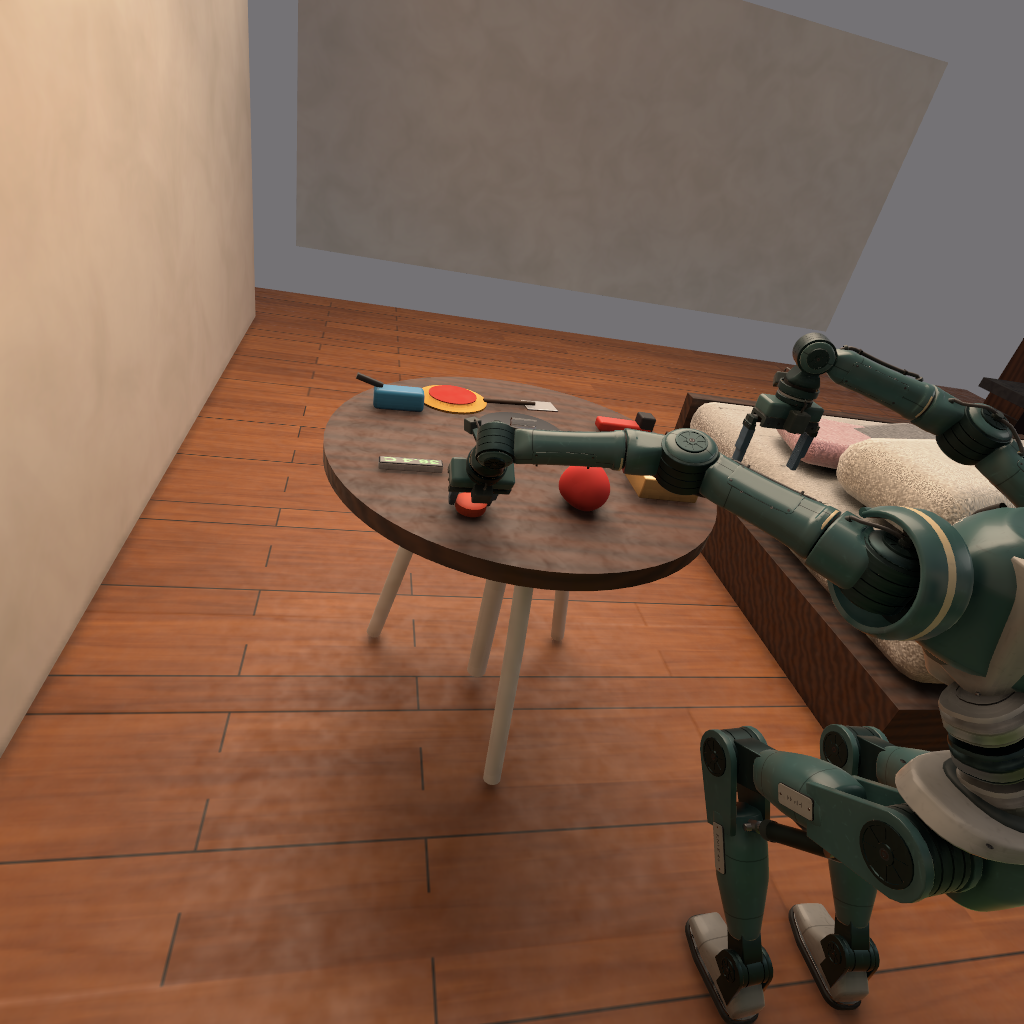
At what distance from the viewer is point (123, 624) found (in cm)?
177.3

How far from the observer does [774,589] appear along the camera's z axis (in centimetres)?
221.3

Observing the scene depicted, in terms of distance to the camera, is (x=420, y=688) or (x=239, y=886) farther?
(x=420, y=688)

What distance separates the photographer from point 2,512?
1.332m

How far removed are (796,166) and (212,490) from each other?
6743mm

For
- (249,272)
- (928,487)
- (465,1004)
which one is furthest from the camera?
(249,272)

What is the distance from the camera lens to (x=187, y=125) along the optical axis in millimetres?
2419

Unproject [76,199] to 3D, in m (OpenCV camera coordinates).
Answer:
(-1.089, -0.781, 1.564)

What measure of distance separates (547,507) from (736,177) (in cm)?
660.1

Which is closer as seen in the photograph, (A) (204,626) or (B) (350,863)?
(B) (350,863)

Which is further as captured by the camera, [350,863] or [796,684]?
[796,684]

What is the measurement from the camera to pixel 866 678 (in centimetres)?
179.8

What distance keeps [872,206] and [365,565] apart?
732.9 cm

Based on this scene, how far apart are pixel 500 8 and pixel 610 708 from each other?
602.7 centimetres

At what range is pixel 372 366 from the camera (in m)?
3.800

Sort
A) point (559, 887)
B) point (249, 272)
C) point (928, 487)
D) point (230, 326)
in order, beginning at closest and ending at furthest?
point (559, 887)
point (928, 487)
point (230, 326)
point (249, 272)

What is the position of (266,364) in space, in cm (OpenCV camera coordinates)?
(-138.1, -83.0, 352.0)

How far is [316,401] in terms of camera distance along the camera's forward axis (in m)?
3.239

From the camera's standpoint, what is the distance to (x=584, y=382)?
169.13 inches

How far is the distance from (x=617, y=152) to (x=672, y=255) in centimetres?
120.7

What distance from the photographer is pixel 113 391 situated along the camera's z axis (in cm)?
187.9

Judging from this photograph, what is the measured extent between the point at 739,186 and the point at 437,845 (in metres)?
7.007

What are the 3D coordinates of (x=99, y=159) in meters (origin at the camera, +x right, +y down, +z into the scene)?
(-1.106, -0.945, 1.678)
